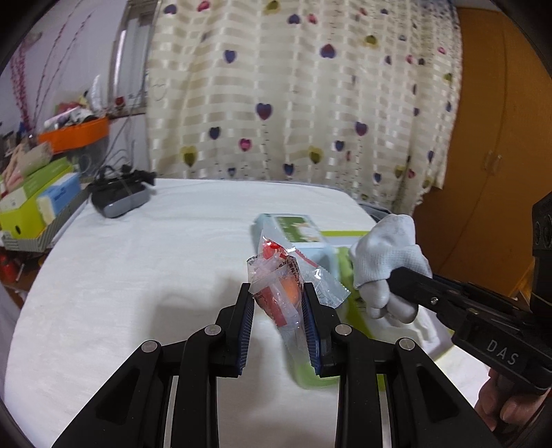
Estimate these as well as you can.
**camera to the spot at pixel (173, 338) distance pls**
20.5 cm

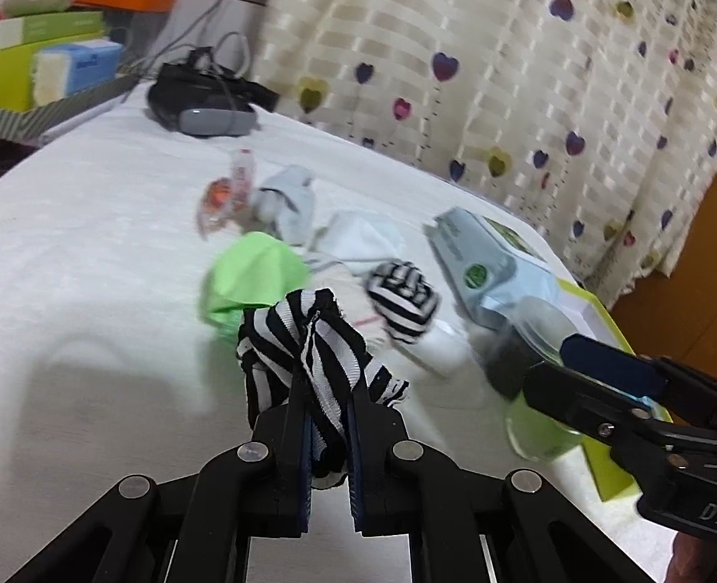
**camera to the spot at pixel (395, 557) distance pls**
15.0 cm

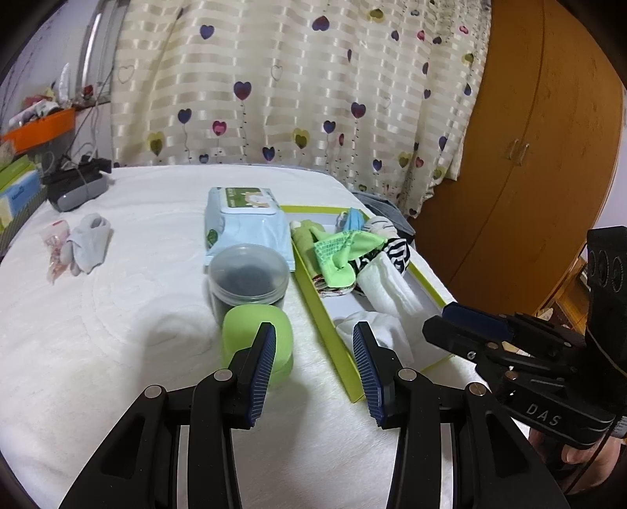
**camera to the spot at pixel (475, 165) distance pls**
78.4 cm

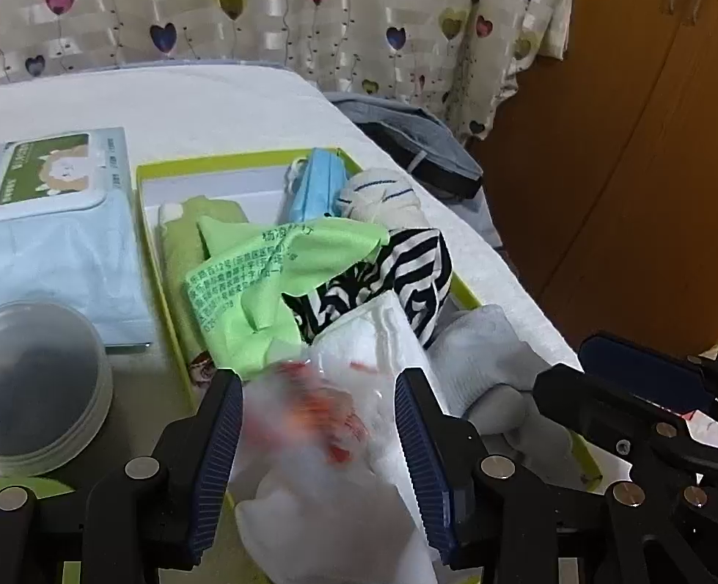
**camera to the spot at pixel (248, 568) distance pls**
15.0 cm

